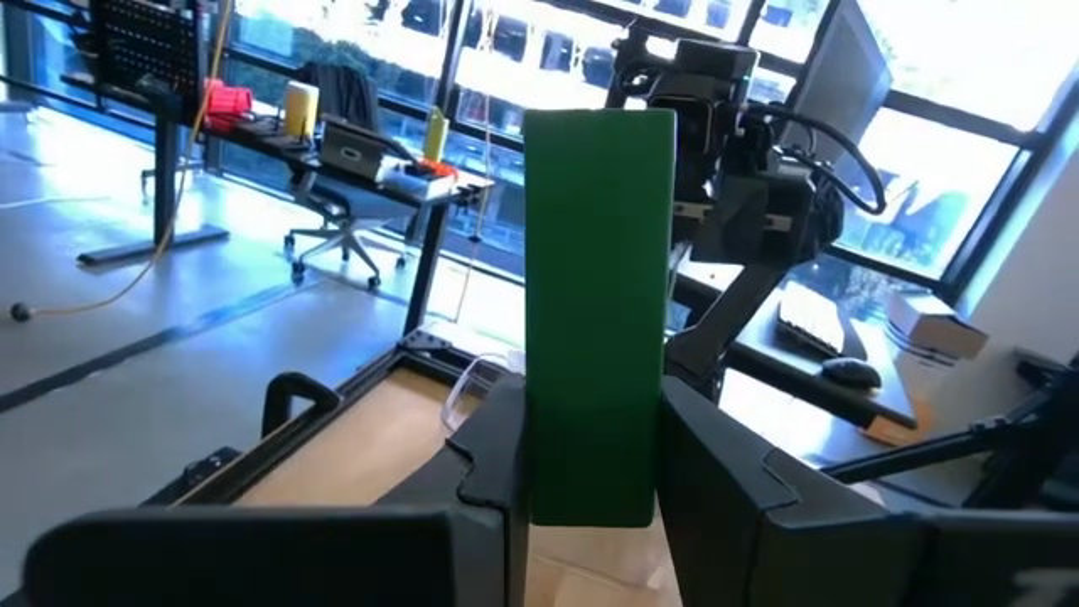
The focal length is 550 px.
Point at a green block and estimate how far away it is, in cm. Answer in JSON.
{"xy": [594, 304], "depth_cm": 9.0}
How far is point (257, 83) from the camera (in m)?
3.613
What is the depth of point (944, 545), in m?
0.035
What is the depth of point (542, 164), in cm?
8.7
